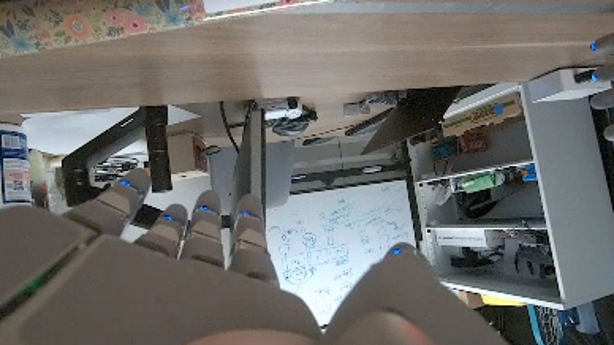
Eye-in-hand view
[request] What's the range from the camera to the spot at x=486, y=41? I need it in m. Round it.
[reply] 0.54 m
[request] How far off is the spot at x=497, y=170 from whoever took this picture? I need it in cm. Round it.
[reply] 196 cm
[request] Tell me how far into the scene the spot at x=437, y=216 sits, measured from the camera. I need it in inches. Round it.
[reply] 96 in
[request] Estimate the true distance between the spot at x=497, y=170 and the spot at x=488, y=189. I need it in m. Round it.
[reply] 0.27 m
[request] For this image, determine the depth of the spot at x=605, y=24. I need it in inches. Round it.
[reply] 22 in
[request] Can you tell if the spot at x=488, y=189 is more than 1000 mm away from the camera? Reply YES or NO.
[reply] YES
